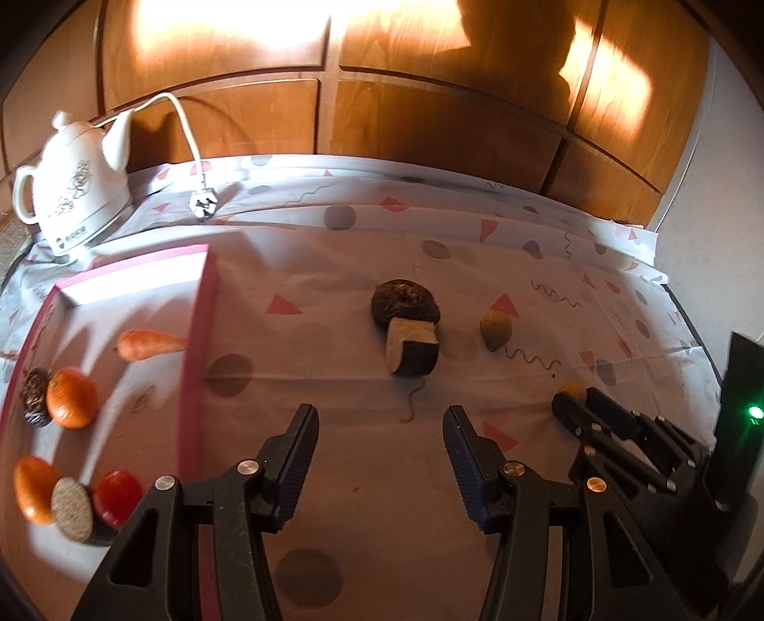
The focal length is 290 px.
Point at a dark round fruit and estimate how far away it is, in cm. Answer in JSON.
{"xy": [396, 298], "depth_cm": 19.8}
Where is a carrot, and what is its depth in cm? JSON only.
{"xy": [133, 343], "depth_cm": 13.7}
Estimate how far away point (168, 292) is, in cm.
18.9
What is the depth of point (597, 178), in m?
0.392
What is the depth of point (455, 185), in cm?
39.2
